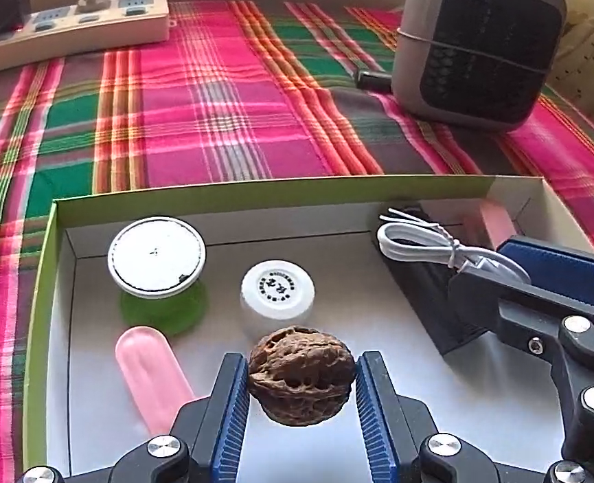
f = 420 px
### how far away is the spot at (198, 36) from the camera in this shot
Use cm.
34.1 cm

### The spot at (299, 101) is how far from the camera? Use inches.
11.0 in

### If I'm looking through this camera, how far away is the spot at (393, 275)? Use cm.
18.6 cm

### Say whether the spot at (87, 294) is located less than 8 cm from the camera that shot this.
no

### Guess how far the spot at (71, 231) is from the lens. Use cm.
15.4 cm

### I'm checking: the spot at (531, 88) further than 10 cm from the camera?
yes

